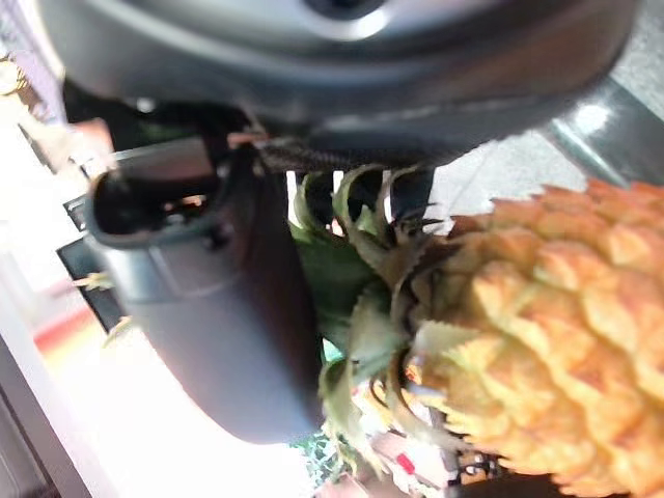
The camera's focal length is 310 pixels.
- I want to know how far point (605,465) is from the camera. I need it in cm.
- 7.8 cm
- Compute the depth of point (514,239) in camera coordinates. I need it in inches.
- 3.5 in
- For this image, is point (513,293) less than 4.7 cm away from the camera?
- Nope
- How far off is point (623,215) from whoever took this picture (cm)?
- 8.4 cm
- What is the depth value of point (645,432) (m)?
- 0.071 m
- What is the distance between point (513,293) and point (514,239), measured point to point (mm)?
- 17 mm
